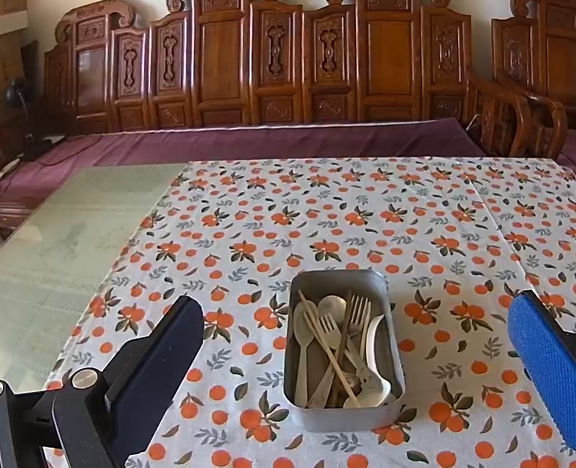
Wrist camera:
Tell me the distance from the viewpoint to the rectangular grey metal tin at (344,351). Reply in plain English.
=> Its depth is about 17.5 in.
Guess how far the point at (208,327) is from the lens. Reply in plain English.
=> Roughly 20.2 in.
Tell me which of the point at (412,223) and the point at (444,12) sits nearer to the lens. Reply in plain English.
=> The point at (412,223) is closer.
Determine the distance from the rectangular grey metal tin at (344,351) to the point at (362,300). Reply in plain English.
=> It comes to 3.4 in.
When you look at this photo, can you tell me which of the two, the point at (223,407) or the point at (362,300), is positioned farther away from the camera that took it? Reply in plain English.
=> The point at (362,300) is further away.
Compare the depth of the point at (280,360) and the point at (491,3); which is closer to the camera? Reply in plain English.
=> That's the point at (280,360).
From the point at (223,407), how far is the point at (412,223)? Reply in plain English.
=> Straight line: 18.1 in.
